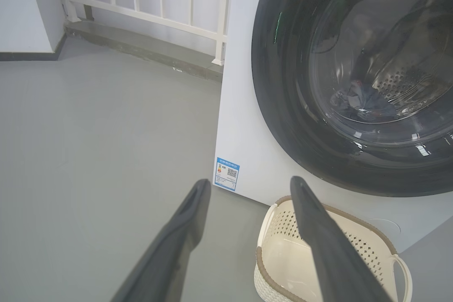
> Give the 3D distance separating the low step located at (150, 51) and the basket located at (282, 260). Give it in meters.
1.354 m
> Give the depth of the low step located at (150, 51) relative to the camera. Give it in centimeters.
121.1 cm
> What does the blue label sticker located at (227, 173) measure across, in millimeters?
66 mm
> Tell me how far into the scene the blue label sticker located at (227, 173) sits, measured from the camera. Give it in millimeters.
579 mm
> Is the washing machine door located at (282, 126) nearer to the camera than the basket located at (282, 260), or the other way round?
The washing machine door
